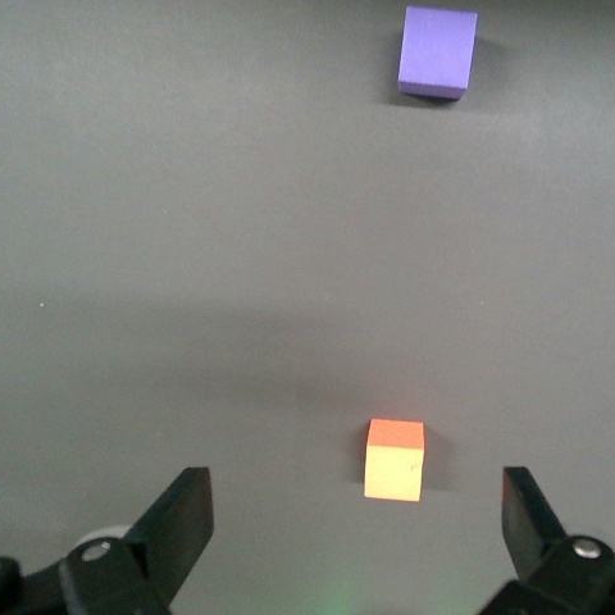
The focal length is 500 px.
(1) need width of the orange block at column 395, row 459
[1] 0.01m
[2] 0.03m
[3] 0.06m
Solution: [3]
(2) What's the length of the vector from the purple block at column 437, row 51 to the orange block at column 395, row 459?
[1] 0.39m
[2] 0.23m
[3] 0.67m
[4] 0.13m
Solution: [1]
